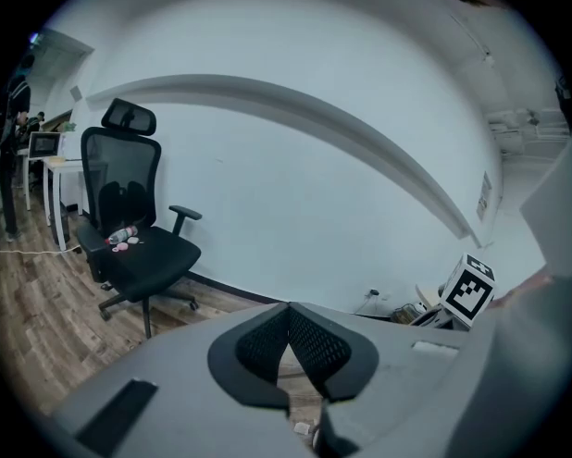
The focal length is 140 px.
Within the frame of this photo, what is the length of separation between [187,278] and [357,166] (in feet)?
5.259

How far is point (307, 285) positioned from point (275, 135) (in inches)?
44.49

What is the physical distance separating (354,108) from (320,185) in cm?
51.6

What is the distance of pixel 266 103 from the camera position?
0.724 m

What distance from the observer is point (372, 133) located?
69.3 centimetres

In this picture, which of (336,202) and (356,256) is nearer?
(336,202)

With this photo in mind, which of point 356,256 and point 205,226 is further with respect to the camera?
point 356,256

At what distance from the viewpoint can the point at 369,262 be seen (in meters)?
1.062

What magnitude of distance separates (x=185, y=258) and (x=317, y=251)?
85.6cm

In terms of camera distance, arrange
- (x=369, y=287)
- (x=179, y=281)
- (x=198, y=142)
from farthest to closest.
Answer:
(x=369, y=287), (x=179, y=281), (x=198, y=142)

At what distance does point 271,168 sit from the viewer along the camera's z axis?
84.7cm

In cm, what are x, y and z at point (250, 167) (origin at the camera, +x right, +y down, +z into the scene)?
(-22.8, -39.0, 84.1)

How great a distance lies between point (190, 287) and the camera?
96.8 centimetres

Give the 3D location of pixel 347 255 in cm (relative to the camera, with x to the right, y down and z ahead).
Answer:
(48.4, 21.1, 103.5)

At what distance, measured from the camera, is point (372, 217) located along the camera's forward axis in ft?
3.128

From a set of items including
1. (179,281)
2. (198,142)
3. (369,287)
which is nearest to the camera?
(198,142)

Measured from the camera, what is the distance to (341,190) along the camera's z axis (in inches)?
35.19

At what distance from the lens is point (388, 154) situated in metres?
0.815

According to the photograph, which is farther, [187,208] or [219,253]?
[219,253]

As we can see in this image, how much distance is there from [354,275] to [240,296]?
993mm

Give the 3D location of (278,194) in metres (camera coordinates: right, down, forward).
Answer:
(-0.051, -0.223, 0.893)

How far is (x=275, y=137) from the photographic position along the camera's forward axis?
79.2cm

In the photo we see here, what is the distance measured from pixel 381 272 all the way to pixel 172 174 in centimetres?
190.1
